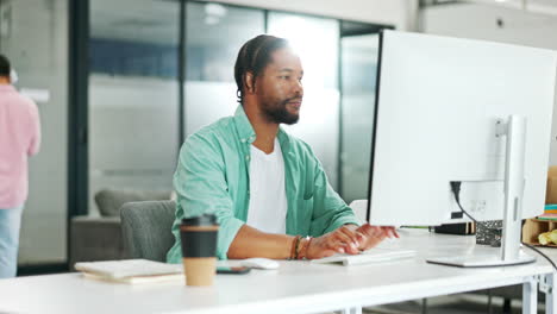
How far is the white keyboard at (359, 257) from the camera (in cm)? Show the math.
Opposite edges: (314, 263), (417, 252)
True size ≈ 26.8 cm
Size in pixels = √((417 - 314)² + (263 - 252)²) = 104 px
Focal length ≈ 920 px
Distance = focal length · true size / size in pixels = 920 · 26.8 / 104 = 237.1 cm
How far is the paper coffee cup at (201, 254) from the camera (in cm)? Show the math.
Opposite edges: (200, 215), (200, 286)
True size ≈ 14.8 cm
Size in pixels = 286 - 215 = 71 px
Distance = focal length · true size / size in pixels = 920 · 14.8 / 71 = 191.8 cm
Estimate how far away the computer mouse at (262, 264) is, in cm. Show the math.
Opposite edges: (240, 261), (279, 265)
True size ≈ 9.5 cm
Size in pixels = √((279 - 240)² + (265 - 261)²) = 39 px
Distance = focal length · true size / size in pixels = 920 · 9.5 / 39 = 224.1 cm
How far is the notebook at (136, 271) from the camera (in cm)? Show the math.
Opposite edges: (76, 271), (184, 271)
True size ≈ 24.3 cm
Size in pixels = 184 - 76 = 108 px
Distance = focal length · true size / size in pixels = 920 · 24.3 / 108 = 207.0 cm
